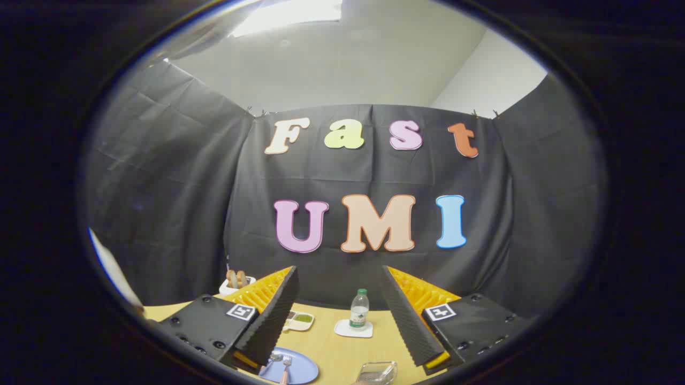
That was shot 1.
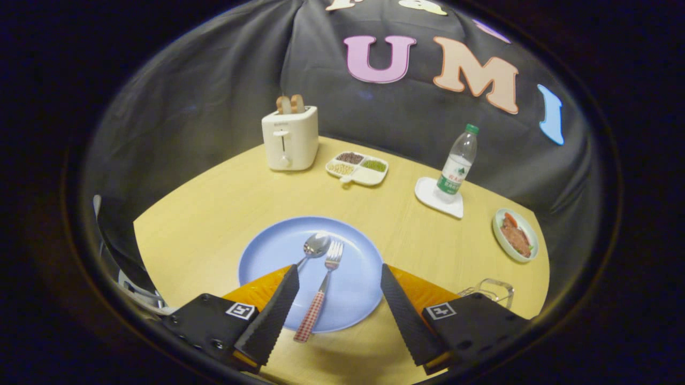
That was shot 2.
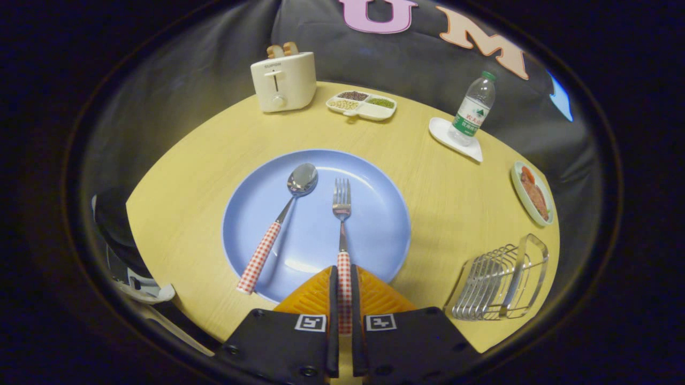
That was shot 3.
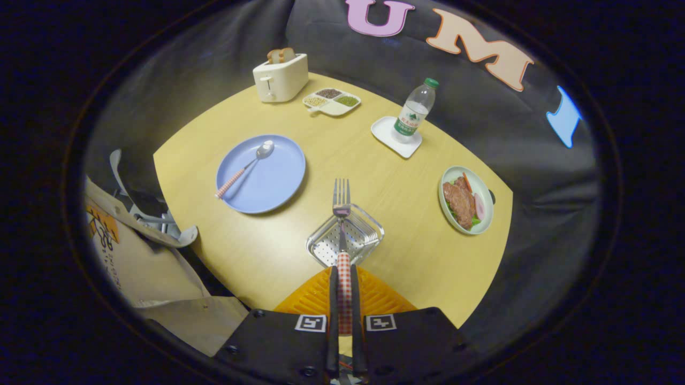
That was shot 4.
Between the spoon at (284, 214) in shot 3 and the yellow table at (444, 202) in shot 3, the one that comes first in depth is the spoon.
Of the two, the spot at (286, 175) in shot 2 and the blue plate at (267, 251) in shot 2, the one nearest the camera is the blue plate at (267, 251) in shot 2.
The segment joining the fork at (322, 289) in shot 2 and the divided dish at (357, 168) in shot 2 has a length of 354 mm.
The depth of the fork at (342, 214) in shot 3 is 201 mm.
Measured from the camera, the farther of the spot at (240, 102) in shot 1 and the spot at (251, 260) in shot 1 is the spot at (240, 102) in shot 1.
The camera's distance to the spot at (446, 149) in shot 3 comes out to 305 mm.
